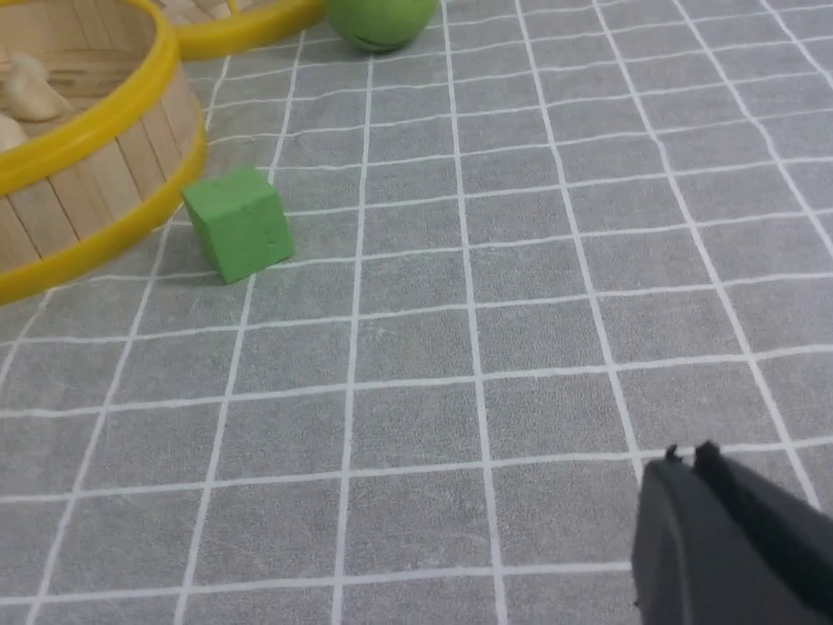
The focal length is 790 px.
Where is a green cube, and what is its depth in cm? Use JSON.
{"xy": [239, 222], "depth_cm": 34.0}
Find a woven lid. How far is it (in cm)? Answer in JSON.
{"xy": [241, 35], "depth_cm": 54.2}
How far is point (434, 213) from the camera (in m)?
0.376
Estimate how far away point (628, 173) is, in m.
0.378
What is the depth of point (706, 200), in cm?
35.5
